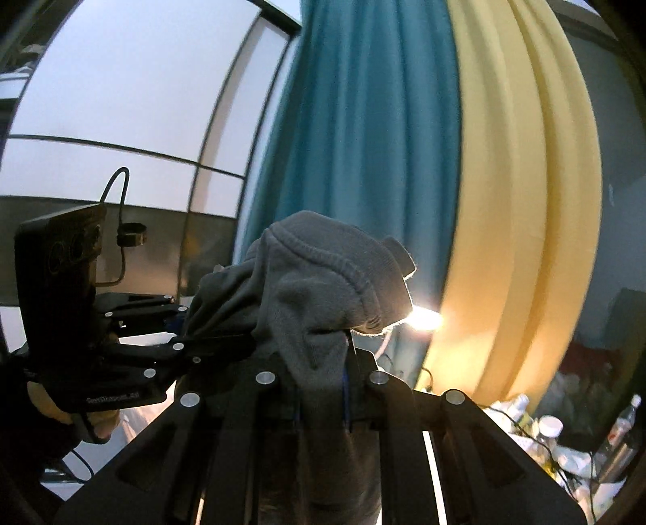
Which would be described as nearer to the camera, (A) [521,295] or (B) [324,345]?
(B) [324,345]

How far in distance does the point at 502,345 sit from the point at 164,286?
2.713 feet

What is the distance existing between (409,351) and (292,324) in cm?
55.2

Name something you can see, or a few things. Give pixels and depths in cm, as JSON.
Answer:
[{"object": "bright lamp", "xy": [424, 318], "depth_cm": 44.9}]

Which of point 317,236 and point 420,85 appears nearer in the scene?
point 317,236

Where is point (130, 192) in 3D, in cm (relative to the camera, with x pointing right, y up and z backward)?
(-42.8, 16.1, -42.4)

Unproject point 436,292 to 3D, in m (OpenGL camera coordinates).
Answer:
(0.259, -0.064, -0.518)

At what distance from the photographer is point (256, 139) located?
0.695 m

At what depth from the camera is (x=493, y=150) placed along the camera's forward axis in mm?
384

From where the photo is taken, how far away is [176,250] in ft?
1.871

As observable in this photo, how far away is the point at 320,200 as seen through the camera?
0.706 metres

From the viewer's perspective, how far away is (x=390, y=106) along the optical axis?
1.581 feet

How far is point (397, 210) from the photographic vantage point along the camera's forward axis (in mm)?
513

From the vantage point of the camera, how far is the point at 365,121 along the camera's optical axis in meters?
0.577

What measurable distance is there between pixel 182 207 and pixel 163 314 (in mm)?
499

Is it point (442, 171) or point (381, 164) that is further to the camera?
point (381, 164)

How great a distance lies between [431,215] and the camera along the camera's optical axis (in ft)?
1.627

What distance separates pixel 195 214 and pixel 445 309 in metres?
0.659
